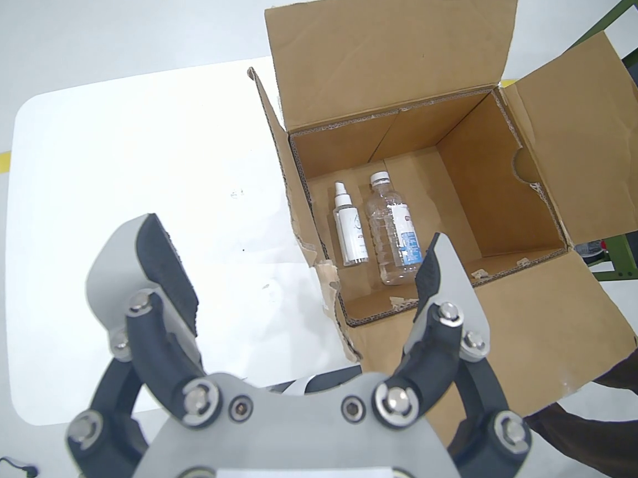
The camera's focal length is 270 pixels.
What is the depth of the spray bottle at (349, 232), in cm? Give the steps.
True size: about 13.7 cm
Endpoints: (339, 182), (357, 264)
Size in the image = sqrt((357 - 339)^2 + (264 - 182)^2) = 84 px
Depth = focal length * true size / size in the image = 270 * 13.7 / 84 = 44.0 cm
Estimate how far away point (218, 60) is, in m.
1.236
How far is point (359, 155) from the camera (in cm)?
43.6
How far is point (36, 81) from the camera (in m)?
1.157
